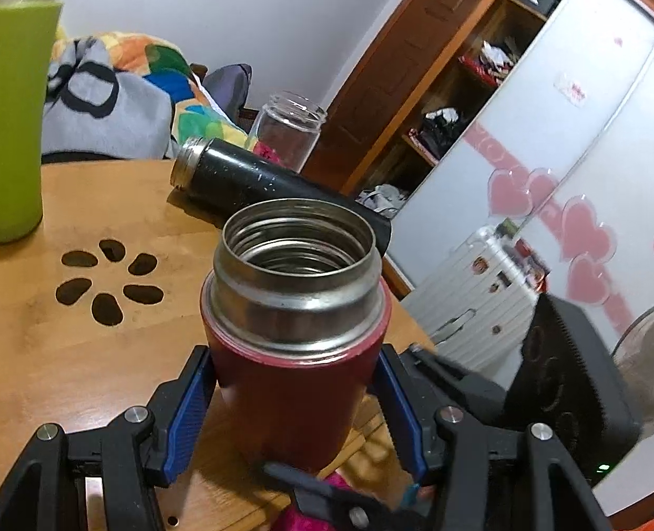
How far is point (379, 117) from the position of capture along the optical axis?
7.035 ft

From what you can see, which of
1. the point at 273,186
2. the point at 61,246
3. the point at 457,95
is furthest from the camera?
the point at 457,95

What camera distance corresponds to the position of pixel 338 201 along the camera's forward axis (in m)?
0.287

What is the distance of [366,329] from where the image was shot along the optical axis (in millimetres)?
88

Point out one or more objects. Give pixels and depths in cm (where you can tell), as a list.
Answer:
- wooden table (6, 377)
- glass jar (290, 127)
- red steel tumbler (295, 382): 8.2 cm
- green bottle (6, 125)

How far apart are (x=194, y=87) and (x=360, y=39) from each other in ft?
6.457

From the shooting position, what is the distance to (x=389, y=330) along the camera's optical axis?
0.304m

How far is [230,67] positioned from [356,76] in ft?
3.532

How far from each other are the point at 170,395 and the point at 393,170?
1.818 metres

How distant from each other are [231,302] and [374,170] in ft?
5.414

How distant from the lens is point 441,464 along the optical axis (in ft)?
0.200

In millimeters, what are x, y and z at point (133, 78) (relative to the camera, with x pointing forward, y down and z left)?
(426, -337, 333)

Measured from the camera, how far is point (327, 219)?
0.355ft

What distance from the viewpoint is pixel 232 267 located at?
0.079m

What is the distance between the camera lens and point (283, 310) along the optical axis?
2.99 inches

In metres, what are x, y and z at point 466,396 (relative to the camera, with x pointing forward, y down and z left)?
(0.164, 0.075, -0.082)

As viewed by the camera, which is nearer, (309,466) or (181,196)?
(309,466)

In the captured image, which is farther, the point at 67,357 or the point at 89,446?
the point at 67,357
